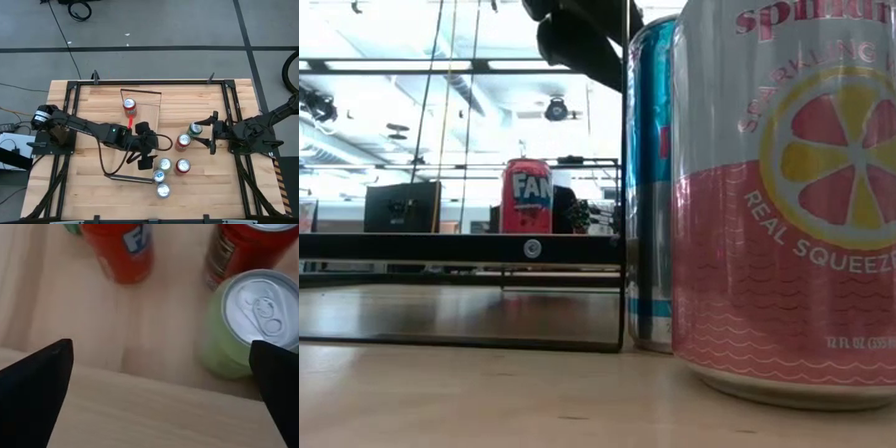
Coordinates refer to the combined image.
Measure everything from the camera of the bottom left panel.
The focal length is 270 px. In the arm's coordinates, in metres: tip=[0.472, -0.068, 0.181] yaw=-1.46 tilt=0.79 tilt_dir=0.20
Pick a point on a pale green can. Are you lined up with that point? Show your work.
Pale green can: at (252, 323)
Where the gripper would land if lowered straight down: (167, 395)
Error right in the image ≈ 0.054 m
Error up in the image ≈ 0.032 m
Image right, in the arm's axes = (cos(yaw), sin(yaw)) = (cos(-1.46), sin(-1.46)) = (0.111, -0.994)
Image up, in the arm's axes = (-sin(yaw), cos(yaw)) = (0.994, 0.111)
Move = error right × image right + error up × image up = 0.054 × (0.111, -0.994) + 0.032 × (0.994, 0.111) = (0.038, -0.050) m
Target = tip + move = (0.472, -0.068) + (0.038, -0.050) = (0.510, -0.118) m
Length of the move = √(0.038² + (-0.050)²) = 0.063 m
Lined up (within 0.02 m)? 0.063 ≥ 0.02, so no
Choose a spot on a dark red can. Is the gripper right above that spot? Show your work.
Dark red can: at (253, 225)
Where the gripper would land if lowered straight down: (167, 395)
Error right in the image ≈ 0.065 m
Error up in the image ≈ 0.101 m
Image right, in the arm's axes = (cos(yaw), sin(yaw)) = (cos(-1.46), sin(-1.46)) = (0.111, -0.994)
Image up, in the arm's axes = (-sin(yaw), cos(yaw)) = (0.994, 0.111)
Move = error right × image right + error up × image up = 0.065 × (0.111, -0.994) + 0.101 × (0.994, 0.111) = (0.108, -0.053) m
Target = tip + move = (0.472, -0.068) + (0.108, -0.053) = (0.580, -0.121) m
Length of the move = √(0.108² + (-0.053)²) = 0.120 m
Lined up (within 0.02 m)? 0.120 ≥ 0.02, so no
